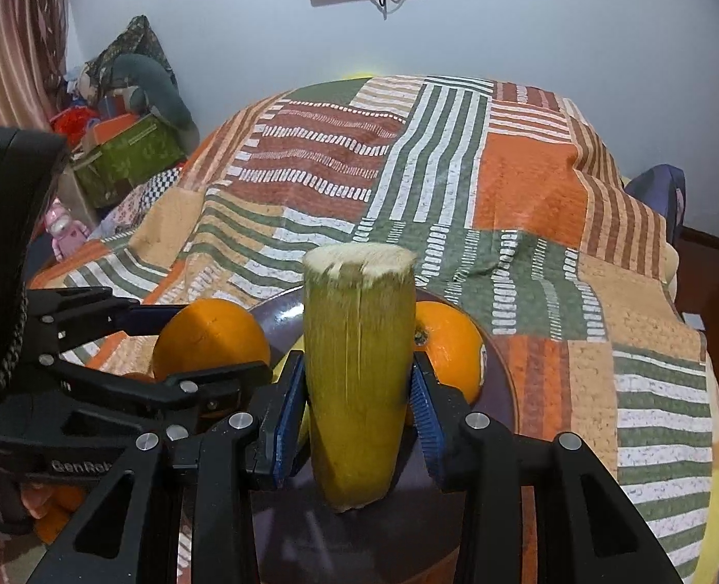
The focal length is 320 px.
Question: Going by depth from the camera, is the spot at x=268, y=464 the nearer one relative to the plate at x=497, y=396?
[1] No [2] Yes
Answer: [2] Yes

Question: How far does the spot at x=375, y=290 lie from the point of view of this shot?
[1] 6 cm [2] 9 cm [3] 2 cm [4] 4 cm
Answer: [2] 9 cm

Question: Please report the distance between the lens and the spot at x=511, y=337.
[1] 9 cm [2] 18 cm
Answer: [2] 18 cm

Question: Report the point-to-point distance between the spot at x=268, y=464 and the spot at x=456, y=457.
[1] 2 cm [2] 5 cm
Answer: [2] 5 cm

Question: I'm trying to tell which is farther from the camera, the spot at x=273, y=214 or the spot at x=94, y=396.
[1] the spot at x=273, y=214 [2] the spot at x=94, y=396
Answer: [1] the spot at x=273, y=214

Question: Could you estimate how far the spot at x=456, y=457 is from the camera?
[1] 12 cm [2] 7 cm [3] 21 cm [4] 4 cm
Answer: [2] 7 cm

